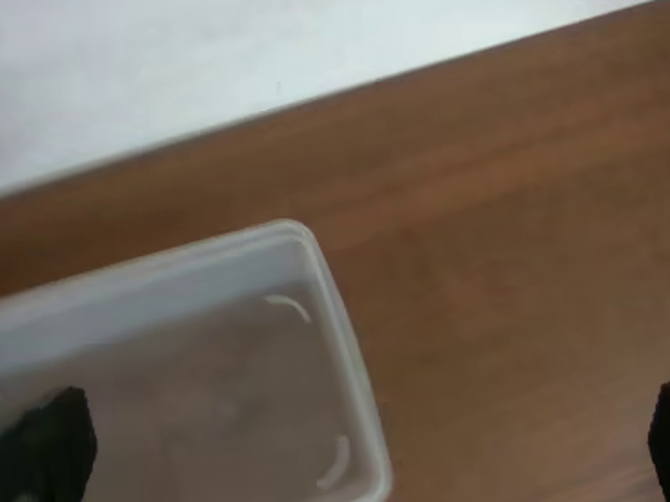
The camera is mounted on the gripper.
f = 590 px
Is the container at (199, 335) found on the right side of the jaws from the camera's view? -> No.
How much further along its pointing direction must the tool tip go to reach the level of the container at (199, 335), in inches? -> 11.9
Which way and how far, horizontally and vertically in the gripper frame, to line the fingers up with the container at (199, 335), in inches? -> 5.5 to the left, 8.8 down
